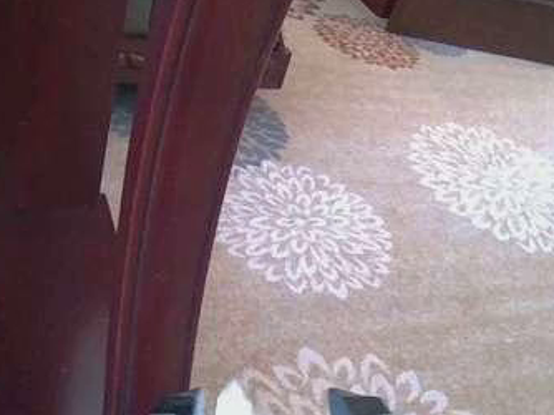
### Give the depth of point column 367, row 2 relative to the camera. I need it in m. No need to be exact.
2.02m

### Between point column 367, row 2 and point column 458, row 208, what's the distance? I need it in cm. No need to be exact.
97cm

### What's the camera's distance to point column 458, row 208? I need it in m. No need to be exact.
1.28m

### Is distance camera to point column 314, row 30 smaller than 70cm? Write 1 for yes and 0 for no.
0

